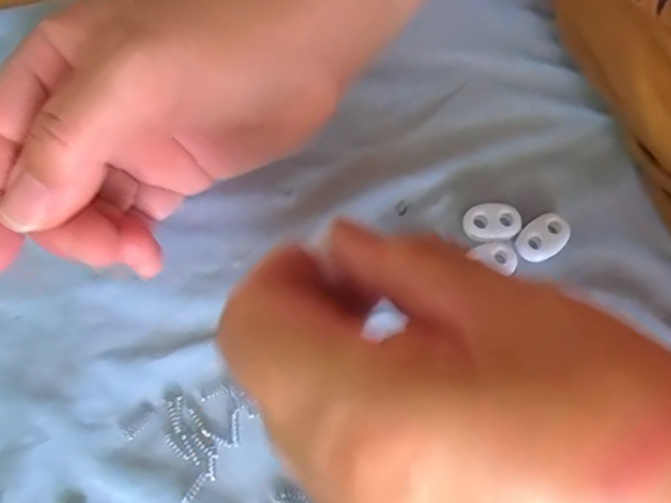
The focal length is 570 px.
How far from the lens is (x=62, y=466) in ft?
0.649

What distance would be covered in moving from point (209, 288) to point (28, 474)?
8.5 cm

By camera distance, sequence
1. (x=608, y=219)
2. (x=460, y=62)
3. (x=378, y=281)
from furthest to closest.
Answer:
(x=460, y=62) > (x=608, y=219) > (x=378, y=281)

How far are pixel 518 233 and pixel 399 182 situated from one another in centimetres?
5.1

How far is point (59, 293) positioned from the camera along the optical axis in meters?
0.216

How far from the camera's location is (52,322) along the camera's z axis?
0.215m

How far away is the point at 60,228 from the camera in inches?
6.58

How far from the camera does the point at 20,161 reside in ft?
0.541

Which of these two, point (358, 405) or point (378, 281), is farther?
point (378, 281)

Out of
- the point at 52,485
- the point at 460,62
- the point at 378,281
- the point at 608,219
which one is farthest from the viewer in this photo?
the point at 460,62

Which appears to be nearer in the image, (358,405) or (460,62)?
(358,405)

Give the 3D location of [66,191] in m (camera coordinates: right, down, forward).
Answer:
(-0.074, -0.016, 0.161)

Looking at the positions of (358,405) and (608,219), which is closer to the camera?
(358,405)

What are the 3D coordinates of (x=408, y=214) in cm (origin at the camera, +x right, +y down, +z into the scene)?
(2.9, -1.5, 22.6)

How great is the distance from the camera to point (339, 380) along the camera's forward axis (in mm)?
101

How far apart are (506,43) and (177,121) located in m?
0.156

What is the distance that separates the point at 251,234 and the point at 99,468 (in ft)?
0.318

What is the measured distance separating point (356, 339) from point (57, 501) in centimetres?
14.8

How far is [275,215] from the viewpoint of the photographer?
0.225 metres

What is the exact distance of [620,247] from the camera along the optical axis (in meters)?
0.219

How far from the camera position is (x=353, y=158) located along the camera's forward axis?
0.767ft

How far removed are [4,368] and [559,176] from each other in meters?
0.221

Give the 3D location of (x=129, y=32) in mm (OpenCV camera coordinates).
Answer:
(-54, -58, 156)
